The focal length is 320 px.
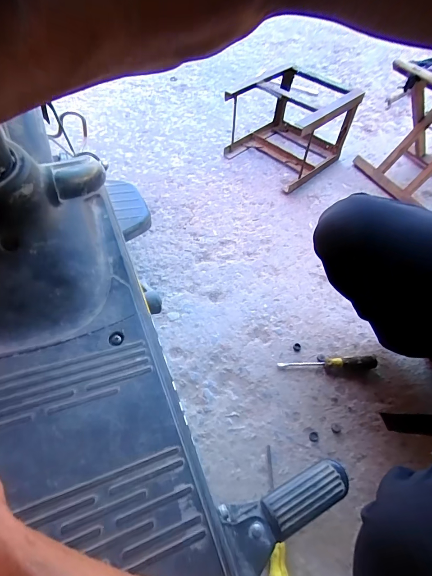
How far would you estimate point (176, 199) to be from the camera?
0.924 m

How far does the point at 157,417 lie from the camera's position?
29.5 cm

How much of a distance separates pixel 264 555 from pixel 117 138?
111.3cm

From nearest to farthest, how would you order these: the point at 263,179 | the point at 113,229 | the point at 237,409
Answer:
1. the point at 113,229
2. the point at 237,409
3. the point at 263,179

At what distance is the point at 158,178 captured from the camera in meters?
0.968

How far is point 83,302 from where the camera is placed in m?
0.347

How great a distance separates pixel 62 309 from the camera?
1.093 feet

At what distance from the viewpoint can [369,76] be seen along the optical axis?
1.511m

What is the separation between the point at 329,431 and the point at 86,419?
45.5 centimetres

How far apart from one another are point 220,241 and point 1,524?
706 millimetres

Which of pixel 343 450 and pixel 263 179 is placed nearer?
pixel 343 450

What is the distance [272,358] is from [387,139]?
3.224 ft

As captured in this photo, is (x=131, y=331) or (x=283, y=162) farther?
(x=283, y=162)

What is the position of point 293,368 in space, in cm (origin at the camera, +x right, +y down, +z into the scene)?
(15.5, 16.0, 63.9)

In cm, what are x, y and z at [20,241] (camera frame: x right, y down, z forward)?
(-19.5, -4.6, 32.1)

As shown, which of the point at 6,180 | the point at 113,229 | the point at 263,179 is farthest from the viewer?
the point at 263,179

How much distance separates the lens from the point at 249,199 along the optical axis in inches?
37.16

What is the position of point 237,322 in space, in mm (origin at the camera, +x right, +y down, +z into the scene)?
(48, 74, 697)

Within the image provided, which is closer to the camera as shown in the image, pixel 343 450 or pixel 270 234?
pixel 343 450

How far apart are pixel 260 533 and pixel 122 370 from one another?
0.197 metres

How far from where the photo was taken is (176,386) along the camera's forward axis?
0.615 meters

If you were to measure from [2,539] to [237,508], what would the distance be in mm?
364

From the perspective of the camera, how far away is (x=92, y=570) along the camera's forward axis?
0.636 feet
